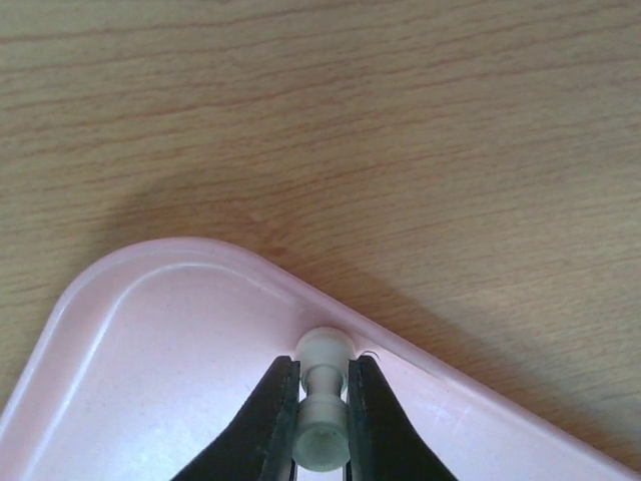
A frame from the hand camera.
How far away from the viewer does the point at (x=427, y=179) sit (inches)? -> 3.8
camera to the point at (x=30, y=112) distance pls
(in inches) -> 3.6
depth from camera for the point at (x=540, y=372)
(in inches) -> 4.4
